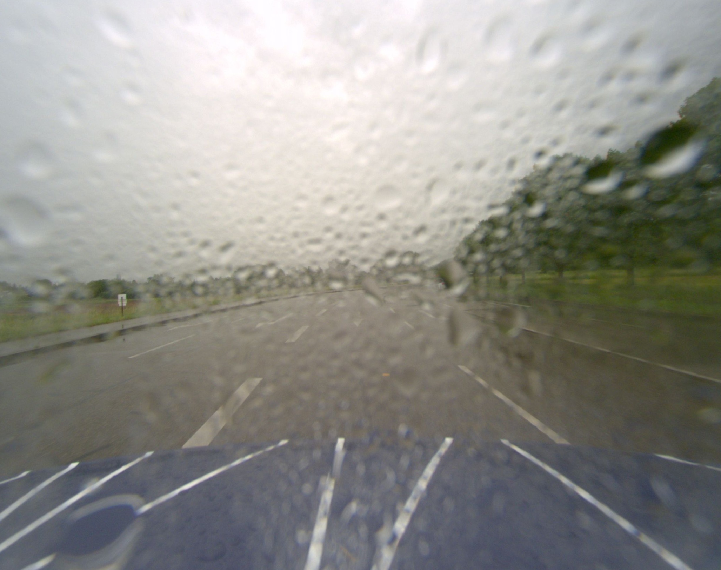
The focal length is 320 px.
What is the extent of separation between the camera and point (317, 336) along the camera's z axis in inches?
373

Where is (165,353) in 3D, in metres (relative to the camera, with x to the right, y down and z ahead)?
(-5.00, 1.75, 7.87)

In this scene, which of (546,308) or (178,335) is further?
(546,308)

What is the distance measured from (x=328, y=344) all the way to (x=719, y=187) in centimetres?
2166

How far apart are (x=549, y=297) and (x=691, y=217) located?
9.23m

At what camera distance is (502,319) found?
1269 cm

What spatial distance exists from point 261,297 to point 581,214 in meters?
26.7

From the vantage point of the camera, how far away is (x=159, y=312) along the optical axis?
17626 mm

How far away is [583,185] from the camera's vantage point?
24.7 metres

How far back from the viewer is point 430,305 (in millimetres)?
19159

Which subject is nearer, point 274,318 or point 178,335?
point 178,335

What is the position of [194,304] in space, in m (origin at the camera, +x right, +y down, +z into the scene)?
(-11.85, 1.37, 21.95)

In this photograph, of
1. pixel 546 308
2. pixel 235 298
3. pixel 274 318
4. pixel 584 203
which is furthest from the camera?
pixel 235 298

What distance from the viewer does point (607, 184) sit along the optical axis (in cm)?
2115

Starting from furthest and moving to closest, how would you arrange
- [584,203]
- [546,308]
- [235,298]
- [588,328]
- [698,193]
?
[235,298] > [584,203] > [546,308] > [698,193] > [588,328]

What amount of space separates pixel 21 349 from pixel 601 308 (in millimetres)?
22794

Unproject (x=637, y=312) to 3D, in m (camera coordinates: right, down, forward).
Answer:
(11.20, 1.11, 13.75)

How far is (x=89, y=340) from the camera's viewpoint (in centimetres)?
960

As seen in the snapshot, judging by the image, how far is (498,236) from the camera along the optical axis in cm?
4222

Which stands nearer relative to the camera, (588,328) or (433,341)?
(433,341)

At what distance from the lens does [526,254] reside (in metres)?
40.9

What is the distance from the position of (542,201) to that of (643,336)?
82.5 feet

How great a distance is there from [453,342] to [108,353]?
9091mm
